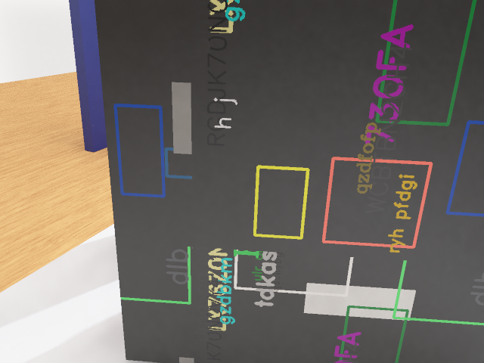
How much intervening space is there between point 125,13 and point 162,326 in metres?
0.15

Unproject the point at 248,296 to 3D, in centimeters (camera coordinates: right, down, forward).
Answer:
(0.3, 5.8, 22.1)

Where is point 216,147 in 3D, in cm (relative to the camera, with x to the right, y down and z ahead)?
(-1.1, -1.5, 19.2)

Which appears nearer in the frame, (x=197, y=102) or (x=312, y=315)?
(x=197, y=102)

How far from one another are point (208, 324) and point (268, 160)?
97 millimetres

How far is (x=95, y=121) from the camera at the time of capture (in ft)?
8.87

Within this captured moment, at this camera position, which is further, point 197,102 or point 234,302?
point 234,302

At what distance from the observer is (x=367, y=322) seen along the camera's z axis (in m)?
0.22

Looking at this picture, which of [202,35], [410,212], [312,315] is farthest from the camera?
[312,315]

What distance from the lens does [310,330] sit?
0.741 feet

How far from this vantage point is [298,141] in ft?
0.62

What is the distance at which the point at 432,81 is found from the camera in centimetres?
17.5

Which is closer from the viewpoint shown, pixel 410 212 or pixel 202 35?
pixel 202 35

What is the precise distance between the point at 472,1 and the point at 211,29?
99 millimetres

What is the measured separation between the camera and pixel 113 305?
11.28 inches

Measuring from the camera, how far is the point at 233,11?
0.560 feet

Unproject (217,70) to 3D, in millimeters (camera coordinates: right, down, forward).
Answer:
(-10, -46, 180)

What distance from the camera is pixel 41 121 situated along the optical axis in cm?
339.5

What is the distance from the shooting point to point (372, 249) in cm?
20.6

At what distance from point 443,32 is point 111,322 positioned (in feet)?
0.78

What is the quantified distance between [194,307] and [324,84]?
0.423 ft

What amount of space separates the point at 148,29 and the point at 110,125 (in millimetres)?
45

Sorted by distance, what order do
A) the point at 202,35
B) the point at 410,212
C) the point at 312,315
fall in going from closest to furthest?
the point at 202,35 < the point at 410,212 < the point at 312,315
